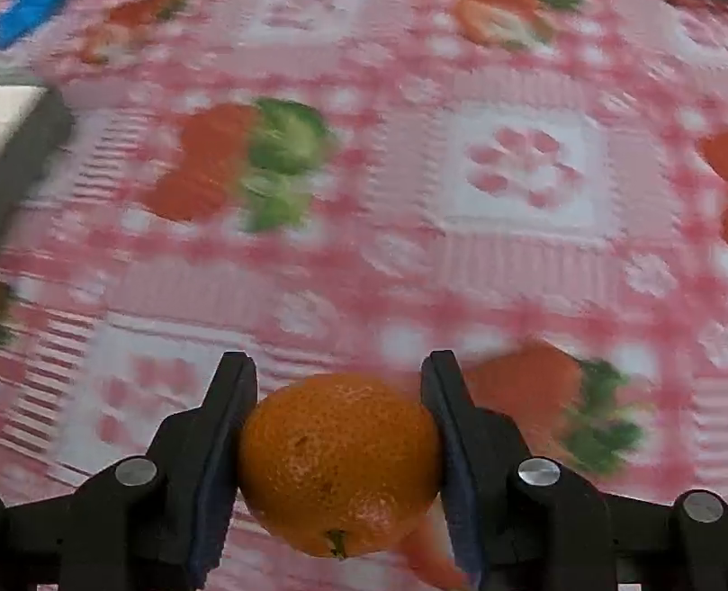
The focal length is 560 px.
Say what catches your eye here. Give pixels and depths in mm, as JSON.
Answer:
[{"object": "orange", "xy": [339, 464], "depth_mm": 84}]

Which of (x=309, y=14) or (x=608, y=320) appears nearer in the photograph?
(x=608, y=320)

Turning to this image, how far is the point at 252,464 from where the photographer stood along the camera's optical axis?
88mm

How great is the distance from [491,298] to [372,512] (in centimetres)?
12.2

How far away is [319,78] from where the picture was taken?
0.27 meters

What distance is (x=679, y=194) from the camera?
0.666 feet

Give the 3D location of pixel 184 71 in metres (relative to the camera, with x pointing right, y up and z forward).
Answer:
(-0.102, 0.126, 0.285)

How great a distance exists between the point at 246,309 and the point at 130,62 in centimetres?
20.3

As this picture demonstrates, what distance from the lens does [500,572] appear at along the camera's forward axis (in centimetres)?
6.7

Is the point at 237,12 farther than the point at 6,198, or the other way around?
the point at 237,12

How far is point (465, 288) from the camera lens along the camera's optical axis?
0.645 ft

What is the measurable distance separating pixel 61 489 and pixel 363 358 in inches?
4.86

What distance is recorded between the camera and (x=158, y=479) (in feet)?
0.24

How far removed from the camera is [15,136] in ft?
0.77

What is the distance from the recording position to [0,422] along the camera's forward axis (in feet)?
0.63

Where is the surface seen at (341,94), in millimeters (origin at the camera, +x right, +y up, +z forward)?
(-11, 97, 256)

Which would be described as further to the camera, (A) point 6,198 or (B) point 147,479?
(A) point 6,198

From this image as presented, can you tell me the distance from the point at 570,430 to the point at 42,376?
20.1 centimetres
